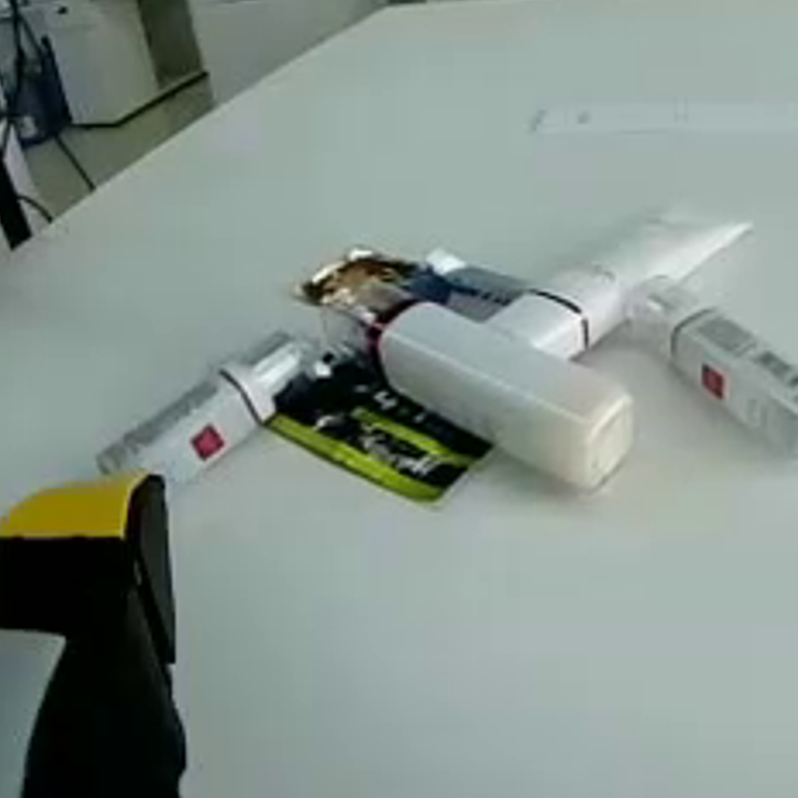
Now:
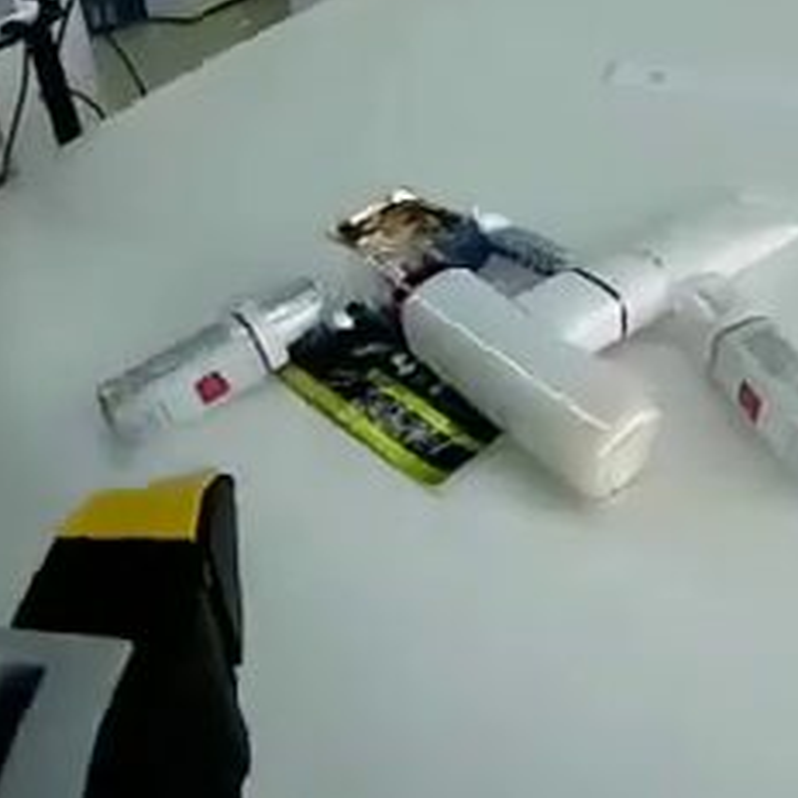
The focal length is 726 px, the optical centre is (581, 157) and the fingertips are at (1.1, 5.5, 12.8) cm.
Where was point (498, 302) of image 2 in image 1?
[467, 326]
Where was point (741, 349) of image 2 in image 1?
[697, 337]
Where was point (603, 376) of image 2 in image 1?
[577, 375]
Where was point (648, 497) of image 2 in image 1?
[631, 480]
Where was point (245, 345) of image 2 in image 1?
[234, 399]
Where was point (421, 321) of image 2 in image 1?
[398, 354]
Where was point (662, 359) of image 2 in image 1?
[627, 361]
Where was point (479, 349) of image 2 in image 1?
[457, 370]
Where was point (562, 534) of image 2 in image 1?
[555, 527]
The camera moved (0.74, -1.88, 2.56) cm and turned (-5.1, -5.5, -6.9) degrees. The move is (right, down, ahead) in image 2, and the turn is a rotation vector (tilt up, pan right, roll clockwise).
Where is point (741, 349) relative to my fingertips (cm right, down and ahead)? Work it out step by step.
Same point in image 1: (697, 337)
Lens distortion: small
Corrected for the turn = (697, 337) rotated by (5.1, 5.5, 6.9) degrees = (748, 289)
Shift in y = 289 - 349 = -60 px
Pixels from centre = 289 - 157 = 132 px
Depth = (focal length * move down - pixels from centre * move ahead) / shift = (726 * (-1.88) - 132 * 2.56) / (-60) = (-1364.88 - 337.92) / (-60) = -1702.8 / (-60) = 28.4 cm
Right of the camera ≈ 6.5 cm
Down from the camera ≈ 7.8 cm
From the fingertips = (right, down, depth) - fingertips = (6.5, 7.8, 28.4) - (1.1, 5.5, 12.8) = (5.4, 2.3, 15.6) cm
If I closed now, would that point be between the fingertips? no
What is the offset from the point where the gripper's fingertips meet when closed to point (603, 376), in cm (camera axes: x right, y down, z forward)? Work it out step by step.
Same point in image 1: (577, 375)
Lens distortion: small
Corrected for the turn = (577, 375) rotated by (5.1, 5.5, 6.9) degrees = (624, 309)
Shift in y = 309 - 376 = -67 px
Pixels from centre = 309 - 157 = 152 px
Depth = (focal length * move down - pixels from centre * move ahead) / shift = (726 * (-1.88) - 152 * 2.56) / (-67) = (-1364.88 - 389.12) / (-67) = -1754 / (-67) = 26.2 cm
Right of the camera ≈ 0.8 cm
Down from the camera ≈ 8.1 cm
From the fingertips = (right, down, depth) - fingertips = (0.8, 8.1, 26.2) - (1.1, 5.5, 12.8) = (-0.3, 2.6, 13.4) cm
If I closed now, would that point be between the fingertips? no
